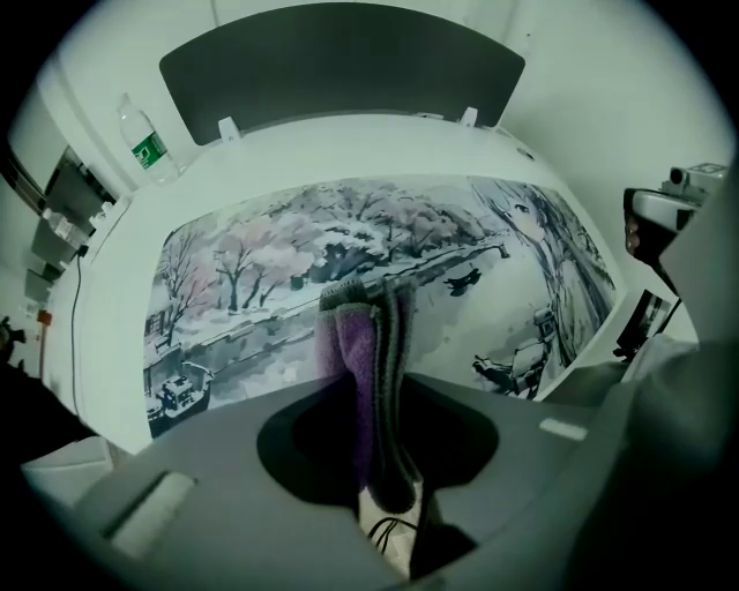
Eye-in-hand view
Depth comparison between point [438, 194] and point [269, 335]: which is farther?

From the camera's viewpoint, the farther of point [438, 194] and point [269, 335] is point [438, 194].

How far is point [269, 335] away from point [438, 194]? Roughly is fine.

The direct distance between point [269, 335] and point [438, 194] works out to 24 cm.

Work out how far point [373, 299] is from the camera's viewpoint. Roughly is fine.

Point [373, 299] appears at a camera distance of 10 cm.

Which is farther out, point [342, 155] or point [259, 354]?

In this photo, of point [342, 155] and point [259, 354], the more distant one is point [342, 155].

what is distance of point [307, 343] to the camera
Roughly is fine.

The range from the camera to point [307, 343] is 13 cm.

